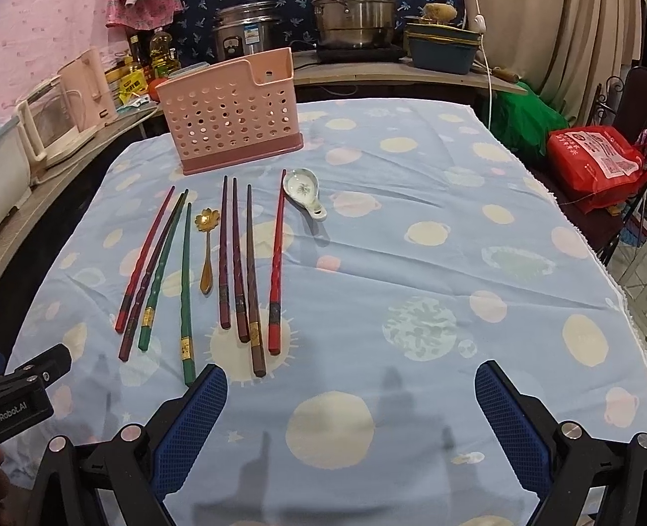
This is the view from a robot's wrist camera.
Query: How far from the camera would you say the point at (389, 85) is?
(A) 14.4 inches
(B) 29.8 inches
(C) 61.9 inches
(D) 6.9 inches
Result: (B) 29.8 inches
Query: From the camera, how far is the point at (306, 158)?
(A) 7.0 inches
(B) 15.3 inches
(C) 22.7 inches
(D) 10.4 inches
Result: (B) 15.3 inches
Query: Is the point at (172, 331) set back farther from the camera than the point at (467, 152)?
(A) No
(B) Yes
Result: (A) No
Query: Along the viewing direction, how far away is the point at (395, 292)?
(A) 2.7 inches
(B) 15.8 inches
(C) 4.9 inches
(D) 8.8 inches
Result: (D) 8.8 inches
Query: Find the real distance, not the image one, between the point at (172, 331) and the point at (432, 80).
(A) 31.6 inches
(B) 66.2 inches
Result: (A) 31.6 inches
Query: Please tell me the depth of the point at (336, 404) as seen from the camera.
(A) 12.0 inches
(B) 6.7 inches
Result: (B) 6.7 inches
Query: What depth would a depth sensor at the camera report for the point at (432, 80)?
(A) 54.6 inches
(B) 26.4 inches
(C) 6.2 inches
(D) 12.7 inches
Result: (B) 26.4 inches
